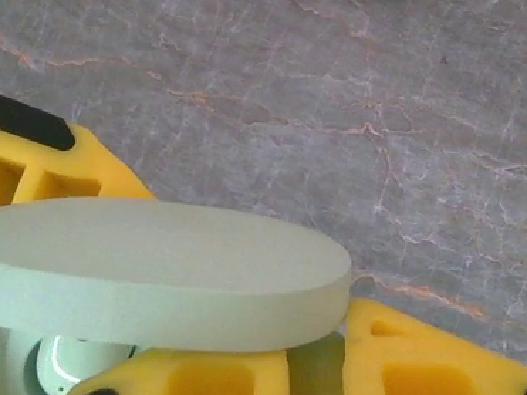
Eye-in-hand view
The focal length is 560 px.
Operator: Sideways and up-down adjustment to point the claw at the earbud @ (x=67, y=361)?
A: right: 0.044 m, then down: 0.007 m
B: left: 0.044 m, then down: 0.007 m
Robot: B: left: 0.044 m, then down: 0.007 m
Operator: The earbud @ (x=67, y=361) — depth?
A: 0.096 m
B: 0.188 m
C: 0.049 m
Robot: A: 0.096 m
